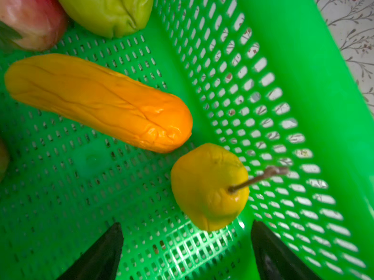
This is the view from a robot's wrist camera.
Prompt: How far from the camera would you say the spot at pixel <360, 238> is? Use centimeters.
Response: 6.5 centimetres

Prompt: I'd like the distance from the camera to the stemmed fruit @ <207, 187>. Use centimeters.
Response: 9.1 centimetres

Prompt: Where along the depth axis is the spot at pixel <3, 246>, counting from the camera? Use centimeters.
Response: 12.5 centimetres

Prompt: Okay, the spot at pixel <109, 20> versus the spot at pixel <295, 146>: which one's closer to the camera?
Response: the spot at pixel <295, 146>

